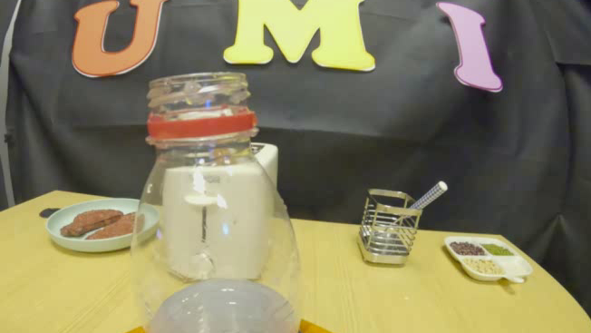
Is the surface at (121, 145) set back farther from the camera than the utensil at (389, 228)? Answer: Yes.
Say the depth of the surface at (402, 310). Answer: Approximately 29.1 centimeters.
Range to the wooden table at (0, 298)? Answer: Approximately 18.7 centimeters.
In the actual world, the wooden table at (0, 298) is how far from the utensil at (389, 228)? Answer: Approximately 53.9 centimeters.
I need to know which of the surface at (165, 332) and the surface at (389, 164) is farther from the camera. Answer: The surface at (389, 164).
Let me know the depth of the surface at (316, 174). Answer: Approximately 64.2 centimeters.
